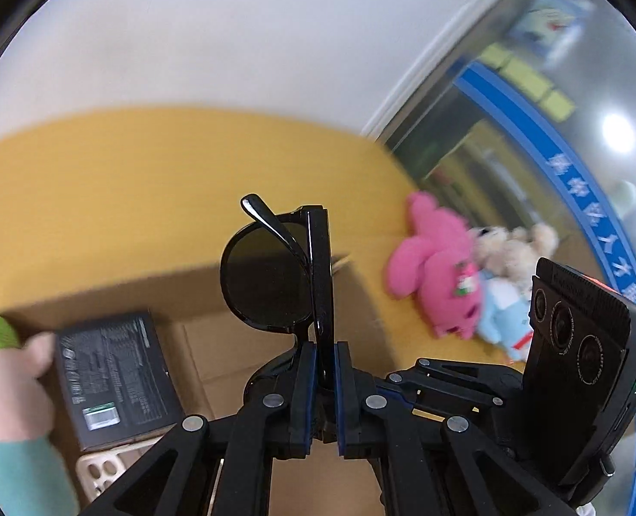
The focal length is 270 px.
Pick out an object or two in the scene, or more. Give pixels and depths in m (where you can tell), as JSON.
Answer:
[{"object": "pink plush", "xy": [439, 278], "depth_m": 0.385}, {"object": "black package", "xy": [113, 370], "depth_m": 0.151}, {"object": "clamped black folded plastic sunglasses", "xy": [279, 269], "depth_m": 0.135}, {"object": "phone case", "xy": [101, 474]}, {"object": "desk", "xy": [133, 183], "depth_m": 0.312}, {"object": "plush toy", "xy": [12, 411]}]

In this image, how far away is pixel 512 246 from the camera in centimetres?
45.7

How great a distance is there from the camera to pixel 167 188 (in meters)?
0.338

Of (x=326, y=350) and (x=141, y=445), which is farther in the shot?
(x=141, y=445)

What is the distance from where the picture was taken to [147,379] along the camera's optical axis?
6.46 inches

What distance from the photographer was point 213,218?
350mm

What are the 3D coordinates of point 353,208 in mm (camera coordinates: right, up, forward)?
(70, 98, 519)

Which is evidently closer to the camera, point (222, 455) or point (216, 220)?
point (222, 455)

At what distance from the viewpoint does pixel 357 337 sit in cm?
28.5

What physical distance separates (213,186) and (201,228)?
0.286ft

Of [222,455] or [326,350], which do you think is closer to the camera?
[222,455]

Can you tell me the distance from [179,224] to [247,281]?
0.796ft

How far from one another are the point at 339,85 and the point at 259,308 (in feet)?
2.253

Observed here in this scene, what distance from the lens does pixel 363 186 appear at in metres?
0.593

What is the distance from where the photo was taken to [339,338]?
30.9cm

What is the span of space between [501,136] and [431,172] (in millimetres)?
273

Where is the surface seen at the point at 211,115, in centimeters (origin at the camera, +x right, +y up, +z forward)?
(-23.4, 31.8, 49.0)

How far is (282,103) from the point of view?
59.2 centimetres
